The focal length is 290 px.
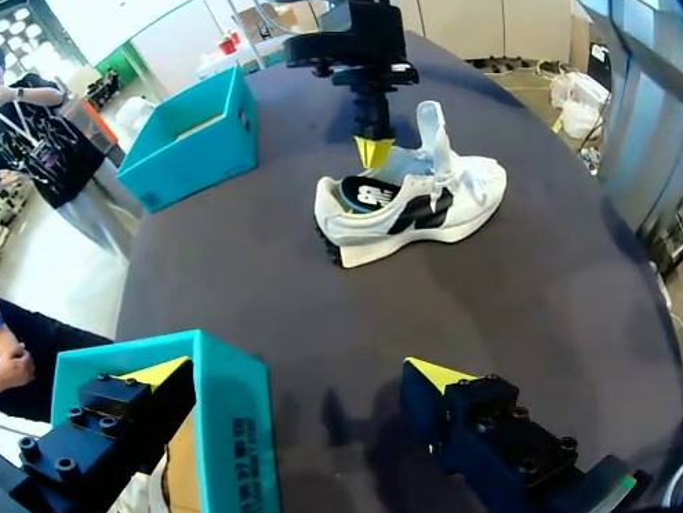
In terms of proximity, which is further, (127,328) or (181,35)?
(181,35)

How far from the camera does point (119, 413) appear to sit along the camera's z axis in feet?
0.158

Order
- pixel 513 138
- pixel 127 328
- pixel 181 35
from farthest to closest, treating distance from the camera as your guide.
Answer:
pixel 181 35 > pixel 513 138 > pixel 127 328

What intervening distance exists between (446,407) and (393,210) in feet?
0.931

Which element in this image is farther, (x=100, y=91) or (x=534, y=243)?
(x=100, y=91)

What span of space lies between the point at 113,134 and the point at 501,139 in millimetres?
3535

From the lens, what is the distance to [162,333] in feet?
1.357

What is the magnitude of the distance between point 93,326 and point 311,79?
7.021 feet

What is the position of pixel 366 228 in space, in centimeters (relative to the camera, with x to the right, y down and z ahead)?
(3.0, -3.4, 35.4)

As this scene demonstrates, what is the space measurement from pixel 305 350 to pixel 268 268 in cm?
14.8

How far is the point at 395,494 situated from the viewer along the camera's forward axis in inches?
9.48

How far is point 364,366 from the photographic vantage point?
332 millimetres

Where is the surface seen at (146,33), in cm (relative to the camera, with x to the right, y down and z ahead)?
(-161.3, -199.2, 156.0)

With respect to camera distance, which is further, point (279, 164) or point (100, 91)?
point (100, 91)

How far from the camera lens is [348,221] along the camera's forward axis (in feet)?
1.132

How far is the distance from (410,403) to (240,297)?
14.60 inches

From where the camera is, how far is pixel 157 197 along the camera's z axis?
22.42 inches

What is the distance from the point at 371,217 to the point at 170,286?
1.244 ft

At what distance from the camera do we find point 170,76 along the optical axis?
200.3 centimetres

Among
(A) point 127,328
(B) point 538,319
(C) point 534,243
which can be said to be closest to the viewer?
(B) point 538,319

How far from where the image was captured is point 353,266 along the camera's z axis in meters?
0.408

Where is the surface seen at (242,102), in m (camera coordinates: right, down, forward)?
(-0.227, -0.372, 0.601)

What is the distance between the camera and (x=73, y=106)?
170.5 cm
